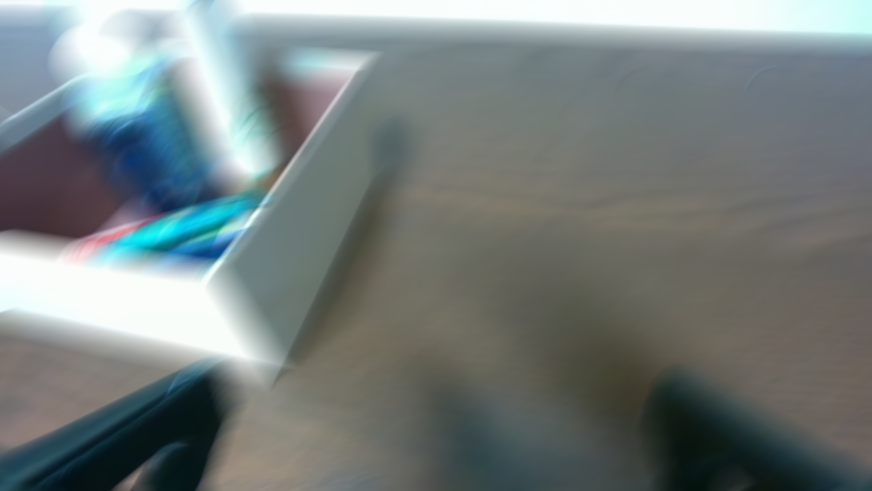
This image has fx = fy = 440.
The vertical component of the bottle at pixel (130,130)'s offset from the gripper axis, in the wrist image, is 2.5 centimetres up.
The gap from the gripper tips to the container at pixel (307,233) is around 17.3 centimetres.
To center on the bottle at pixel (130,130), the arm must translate left.
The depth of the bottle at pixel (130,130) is 25.9 centimetres.
